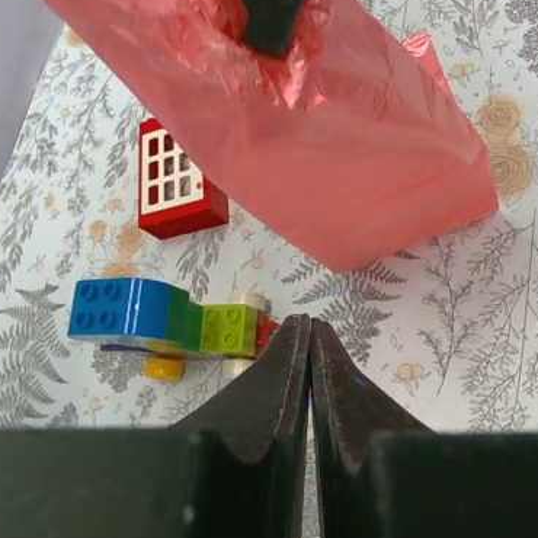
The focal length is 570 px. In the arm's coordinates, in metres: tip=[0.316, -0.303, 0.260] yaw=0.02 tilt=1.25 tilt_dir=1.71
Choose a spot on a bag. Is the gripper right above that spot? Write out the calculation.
Bag: at (342, 140)
Where the gripper would land: (437, 414)
Error right in the picture ≈ 0.001 m
Error up in the picture ≈ 0.071 m
Picture right, in the arm's axes = (cos(yaw), sin(yaw)) = (cos(0.02), sin(0.02)) = (1.000, 0.020)
Picture up, in the arm's axes = (-sin(yaw), cos(yaw)) = (-0.020, 1.000)
Move = error right × picture right + error up × picture up = 0.001 × (1.000, 0.020) + 0.071 × (-0.020, 1.000) = (0.000, 0.071) m
Goal = tip + move = (0.316, -0.303) + (0.000, 0.071) = (0.316, -0.232) m
Distance to move = √(0.000² + 0.071²) = 0.071 m
Lined up (within 0.02 m)? 0.071 ≥ 0.02, so no
